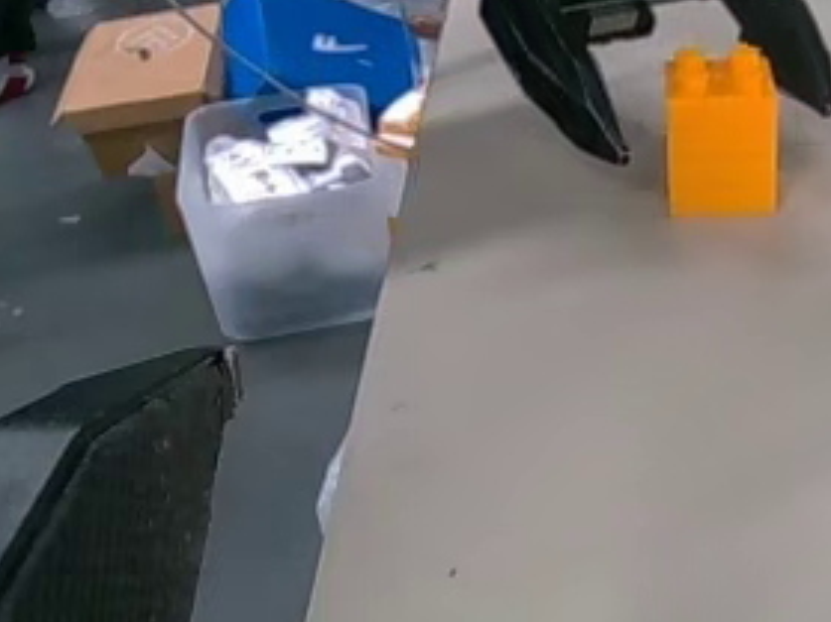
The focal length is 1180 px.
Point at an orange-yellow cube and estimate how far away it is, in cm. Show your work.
Position in the image: (719, 102)
Opposite edges: (723, 61), (723, 212)
Size in the image = 212 - 61 = 151 px
Real size ~ 4.4 cm
Depth = focal length * real size / size in the image = 1180 * 4.4 / 151 = 34.4 cm
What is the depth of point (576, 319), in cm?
30.7
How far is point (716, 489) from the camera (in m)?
0.25
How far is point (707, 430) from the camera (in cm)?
26.4
